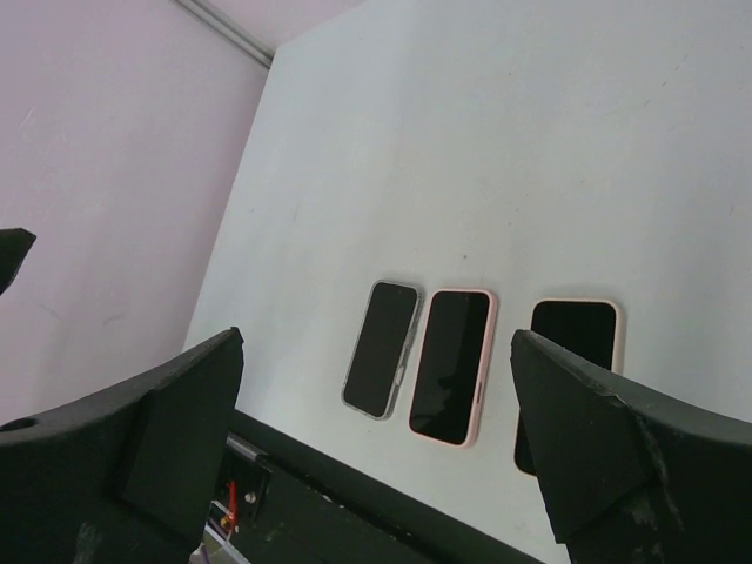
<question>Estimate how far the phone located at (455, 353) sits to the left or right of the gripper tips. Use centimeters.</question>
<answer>About 7.3 centimeters right, I think.</answer>
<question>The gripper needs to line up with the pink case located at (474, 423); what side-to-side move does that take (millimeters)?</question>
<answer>Close to 85 millimeters right.</answer>
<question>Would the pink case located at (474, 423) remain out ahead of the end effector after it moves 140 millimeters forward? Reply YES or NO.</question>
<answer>NO</answer>
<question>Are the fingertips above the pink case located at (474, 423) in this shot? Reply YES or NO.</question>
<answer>YES.</answer>
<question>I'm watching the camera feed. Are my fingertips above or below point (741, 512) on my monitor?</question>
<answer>In the photo, the fingertips are above point (741, 512).</answer>
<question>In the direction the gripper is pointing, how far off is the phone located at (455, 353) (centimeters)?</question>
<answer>Approximately 14.8 centimeters.</answer>
